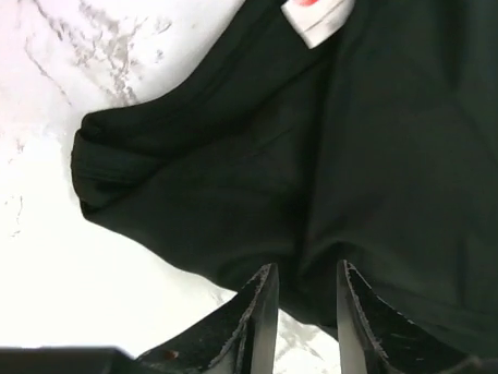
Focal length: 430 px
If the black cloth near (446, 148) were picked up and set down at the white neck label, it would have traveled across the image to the left.
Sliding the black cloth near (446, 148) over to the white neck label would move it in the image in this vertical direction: up.
